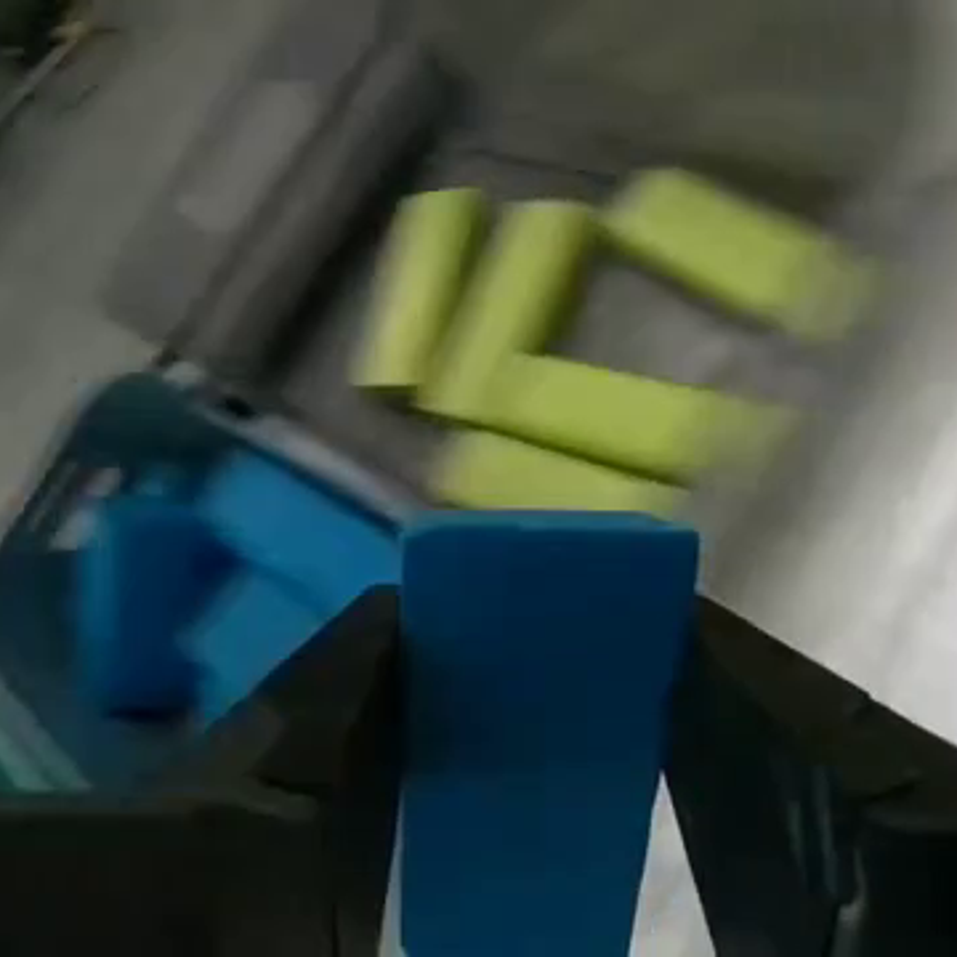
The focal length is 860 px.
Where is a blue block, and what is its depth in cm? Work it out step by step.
Position in the image: (543, 596)
Edge pixels: (408, 735), (663, 735)
Size in pixels = 663 − 408 = 255 px
Actual size ≈ 2.7 cm
Distance = focal length × actual size / size in pixels = 860 × 2.7 / 255 = 9.1 cm
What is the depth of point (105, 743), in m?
0.242
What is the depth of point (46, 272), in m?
2.140
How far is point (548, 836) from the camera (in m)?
0.094
